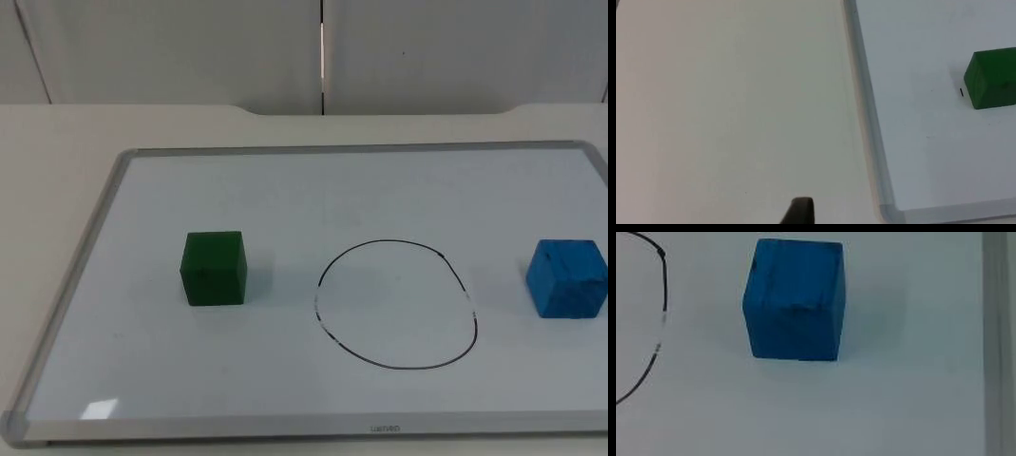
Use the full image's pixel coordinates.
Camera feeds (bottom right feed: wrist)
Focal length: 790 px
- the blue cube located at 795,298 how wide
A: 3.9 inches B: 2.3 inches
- B
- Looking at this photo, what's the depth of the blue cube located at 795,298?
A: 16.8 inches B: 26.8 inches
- A
